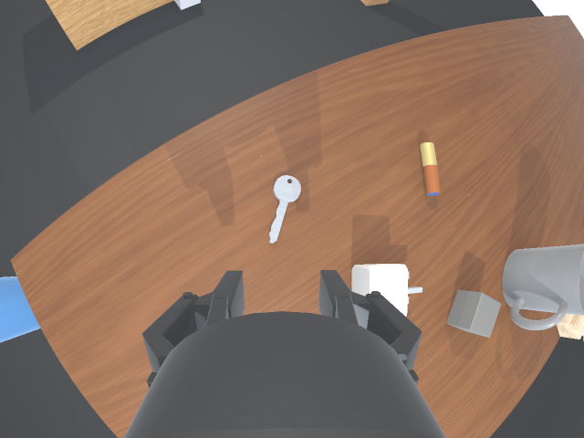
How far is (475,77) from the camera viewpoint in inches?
11.60

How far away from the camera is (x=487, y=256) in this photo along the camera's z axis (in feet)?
0.846

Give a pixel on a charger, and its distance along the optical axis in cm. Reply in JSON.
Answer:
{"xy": [384, 283], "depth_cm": 19.0}

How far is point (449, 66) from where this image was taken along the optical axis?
28.5 cm

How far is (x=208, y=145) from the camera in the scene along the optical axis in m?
0.215

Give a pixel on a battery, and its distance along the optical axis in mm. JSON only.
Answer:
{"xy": [430, 169], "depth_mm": 239}

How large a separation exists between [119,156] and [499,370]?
3.734 ft

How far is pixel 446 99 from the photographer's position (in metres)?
0.274

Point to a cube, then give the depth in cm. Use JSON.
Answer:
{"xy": [474, 312], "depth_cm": 20.8}

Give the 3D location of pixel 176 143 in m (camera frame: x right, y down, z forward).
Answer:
(-0.093, -0.061, 0.210)

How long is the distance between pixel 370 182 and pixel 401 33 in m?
1.431

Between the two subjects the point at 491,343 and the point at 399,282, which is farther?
the point at 491,343

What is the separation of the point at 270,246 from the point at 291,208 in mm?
34

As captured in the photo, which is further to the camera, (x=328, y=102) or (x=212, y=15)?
(x=212, y=15)

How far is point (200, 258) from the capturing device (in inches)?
8.00

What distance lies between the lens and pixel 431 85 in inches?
10.69

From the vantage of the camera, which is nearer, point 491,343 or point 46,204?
point 491,343

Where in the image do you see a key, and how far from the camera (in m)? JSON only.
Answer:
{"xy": [284, 197], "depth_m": 0.218}

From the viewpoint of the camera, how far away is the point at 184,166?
0.209 meters

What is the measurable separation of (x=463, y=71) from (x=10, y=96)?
1667 millimetres

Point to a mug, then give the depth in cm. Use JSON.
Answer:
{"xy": [545, 284], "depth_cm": 19.9}

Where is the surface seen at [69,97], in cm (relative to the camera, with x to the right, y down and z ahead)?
(-91.4, -50.1, 83.3)
